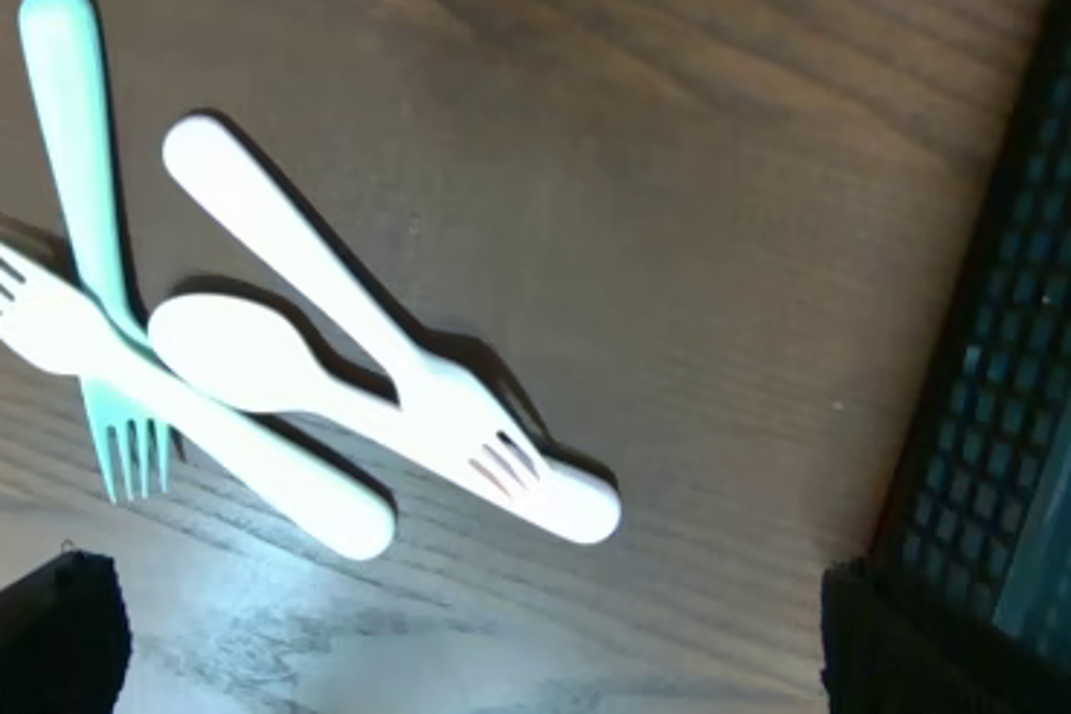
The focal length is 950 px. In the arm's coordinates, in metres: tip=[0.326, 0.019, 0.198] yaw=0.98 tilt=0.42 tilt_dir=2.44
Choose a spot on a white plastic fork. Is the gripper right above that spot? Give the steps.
White plastic fork: at (460, 416)
Spot straight below the gripper: (428, 357)
Gap right in the image ~ 0.009 m
Gap up in the image ~ -0.018 m
Image right, in the arm's axes = (cos(yaw), sin(yaw)) = (cos(0.98), sin(0.98)) = (0.557, 0.830)
Image up, in the arm's axes = (-sin(yaw), cos(yaw)) = (-0.830, 0.557)
Move = gap right * image right + gap up * image up = 0.009 * (0.557, 0.830) + (-0.018) * (-0.830, 0.557) = (0.020, -0.003) m
Goal = tip + move = (0.326, 0.019) + (0.020, -0.003) = (0.346, 0.016) m
Distance to move = sqrt(0.020**2 + (-0.003)**2) = 0.02022 m
Lined up (within 0.02 m)? 0.02022 >= 0.02, so no
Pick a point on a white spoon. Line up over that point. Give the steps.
White spoon: at (233, 346)
Spot straight below the gripper: (428, 357)
Gap right in the image ~ -0.061 m
Gap up in the image ~ 0.003 m
Image right, in the arm's axes = (cos(yaw), sin(yaw)) = (cos(0.98), sin(0.98)) = (0.557, 0.830)
Image up, in the arm's axes = (-sin(yaw), cos(yaw)) = (-0.830, 0.557)
Move = gap right * image right + gap up * image up = -0.061 * (0.557, 0.830) + 0.003 * (-0.830, 0.557) = (-0.036, -0.049) m
Goal = tip + move = (0.326, 0.019) + (-0.036, -0.049) = (0.290, -0.030) m
Distance to move = sqrt((-0.036)**2 + (-0.049)**2) = 0.061 m
Lined up to begin with (within 0.02 m)? 0.061 >= 0.02, so no
